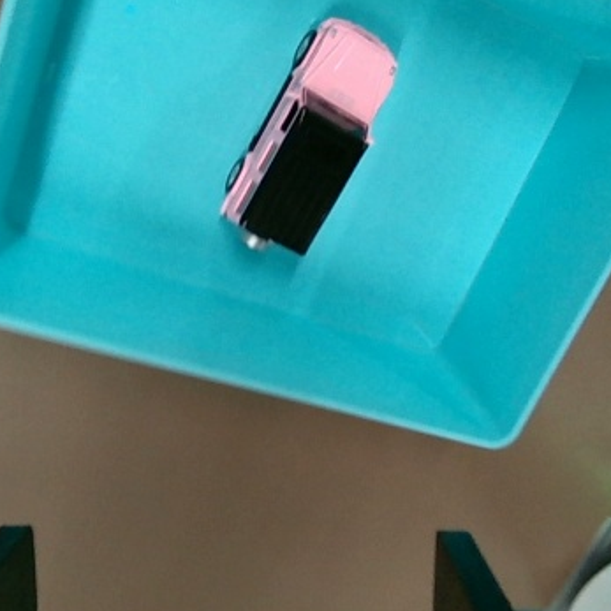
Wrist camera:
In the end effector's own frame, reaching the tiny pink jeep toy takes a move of 1.4 centimeters to the right, 9.6 centimeters up and 21.4 centimeters forward.
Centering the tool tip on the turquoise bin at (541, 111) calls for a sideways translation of 17.5 centimeters to the right.
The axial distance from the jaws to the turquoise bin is 28.2 centimeters.
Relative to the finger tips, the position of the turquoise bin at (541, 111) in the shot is higher.
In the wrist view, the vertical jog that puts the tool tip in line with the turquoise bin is 14.4 centimeters up.
